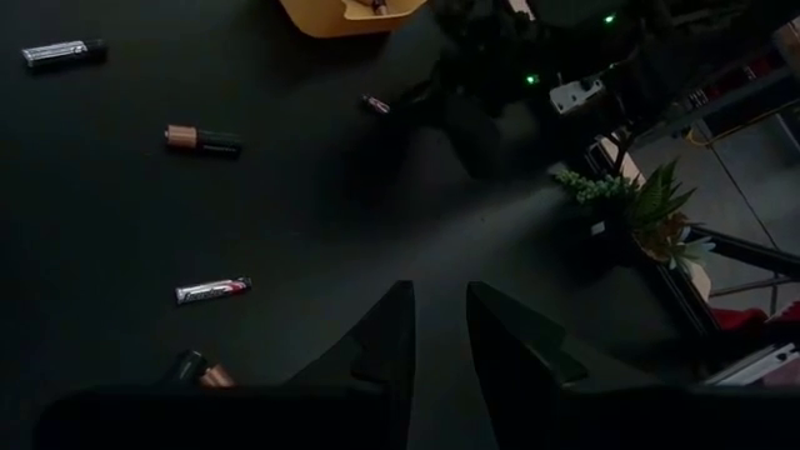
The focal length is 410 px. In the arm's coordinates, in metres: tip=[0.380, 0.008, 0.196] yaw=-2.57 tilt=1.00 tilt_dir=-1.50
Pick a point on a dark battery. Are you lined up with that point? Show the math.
Dark battery: at (76, 50)
Where the gripper would land, going straight down: (234, 376)
Error right in the image: about -0.133 m
Error up in the image: about 0.183 m
Image right, in the arm's axes = (cos(yaw), sin(yaw)) = (cos(-2.57), sin(-2.57)) = (-0.841, -0.541)
Image up, in the arm's axes = (-sin(yaw), cos(yaw)) = (0.541, -0.841)
Move = error right * image right + error up * image up = -0.133 * (-0.841, -0.541) + 0.183 * (0.541, -0.841) = (0.211, -0.082) m
Goal = tip + move = (0.380, 0.008) + (0.211, -0.082) = (0.591, -0.074) m
Distance to move = sqrt(0.211^2 + (-0.082)^2) = 0.226 m
Lined up (within 0.02 m)? 0.226 >= 0.02, so no
